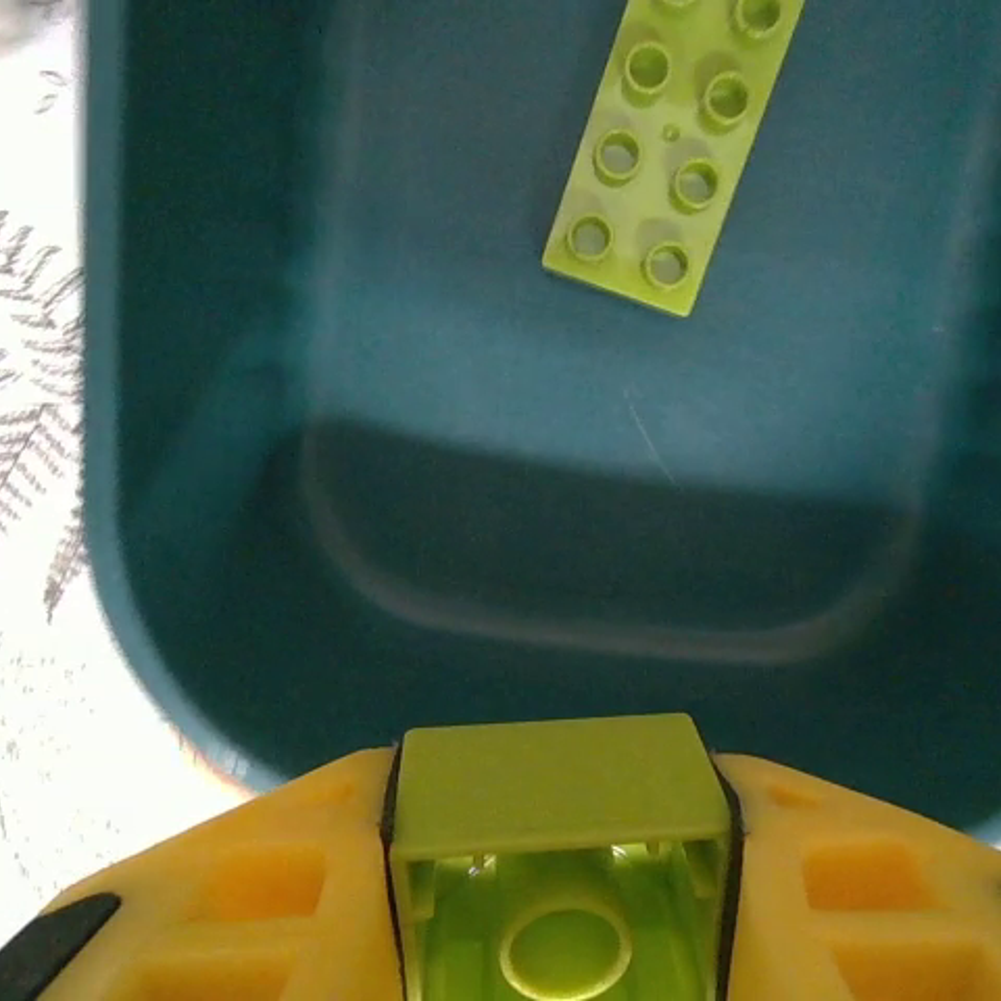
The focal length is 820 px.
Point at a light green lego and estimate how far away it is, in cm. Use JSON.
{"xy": [693, 63], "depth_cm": 15.3}
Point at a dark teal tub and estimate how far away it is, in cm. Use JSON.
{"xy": [868, 516], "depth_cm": 17.8}
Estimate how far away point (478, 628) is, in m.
0.18
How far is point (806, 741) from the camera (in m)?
0.16
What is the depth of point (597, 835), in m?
0.07
